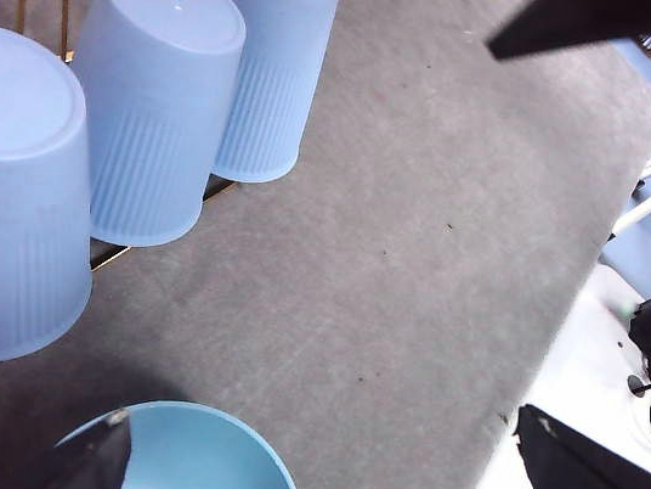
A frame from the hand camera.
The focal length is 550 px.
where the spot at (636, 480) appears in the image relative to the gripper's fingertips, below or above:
below
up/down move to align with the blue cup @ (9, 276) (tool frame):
up by 1.0 cm
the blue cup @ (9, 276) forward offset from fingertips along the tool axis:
7.5 cm
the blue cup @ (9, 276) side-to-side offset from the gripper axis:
left by 10.9 cm
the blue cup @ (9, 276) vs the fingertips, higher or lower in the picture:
higher
